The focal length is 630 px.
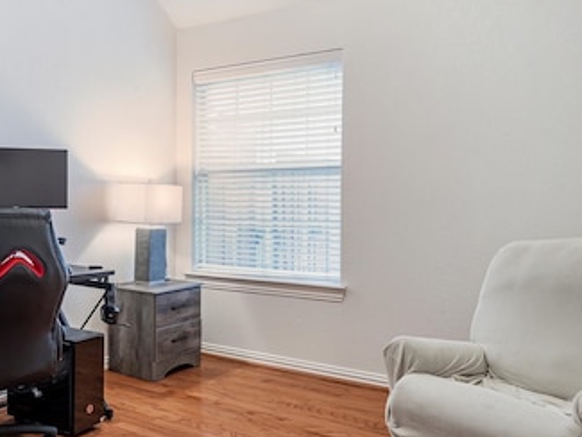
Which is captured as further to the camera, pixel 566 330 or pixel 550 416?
pixel 566 330

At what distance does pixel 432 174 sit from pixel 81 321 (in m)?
2.26

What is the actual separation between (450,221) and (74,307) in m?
2.25

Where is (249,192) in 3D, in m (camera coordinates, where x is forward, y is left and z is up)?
(4.36, 0.29, 0.18)

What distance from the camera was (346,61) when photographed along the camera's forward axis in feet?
12.9

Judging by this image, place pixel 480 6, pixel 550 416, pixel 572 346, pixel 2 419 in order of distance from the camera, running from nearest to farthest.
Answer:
1. pixel 550 416
2. pixel 572 346
3. pixel 2 419
4. pixel 480 6

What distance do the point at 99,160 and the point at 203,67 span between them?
1.08m

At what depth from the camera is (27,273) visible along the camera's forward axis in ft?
7.40

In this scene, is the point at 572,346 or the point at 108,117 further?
the point at 108,117

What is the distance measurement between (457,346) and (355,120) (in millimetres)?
1665

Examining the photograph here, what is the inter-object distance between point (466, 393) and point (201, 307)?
2448mm

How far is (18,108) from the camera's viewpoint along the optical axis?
3.36 meters

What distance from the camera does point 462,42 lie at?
3593mm

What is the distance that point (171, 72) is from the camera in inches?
179

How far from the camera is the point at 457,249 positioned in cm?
361

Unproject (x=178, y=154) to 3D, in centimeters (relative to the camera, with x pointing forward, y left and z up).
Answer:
(458, 83, 47)

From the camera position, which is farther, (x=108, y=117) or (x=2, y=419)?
(x=108, y=117)

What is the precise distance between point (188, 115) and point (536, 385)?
9.62 feet

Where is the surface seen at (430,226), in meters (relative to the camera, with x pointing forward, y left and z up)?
(3.68, -0.77, -0.05)

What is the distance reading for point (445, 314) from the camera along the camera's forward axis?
12.0 ft

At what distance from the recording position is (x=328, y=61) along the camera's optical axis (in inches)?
158

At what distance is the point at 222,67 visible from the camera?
440 centimetres

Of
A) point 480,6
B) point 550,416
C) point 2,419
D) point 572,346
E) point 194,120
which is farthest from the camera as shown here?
point 194,120
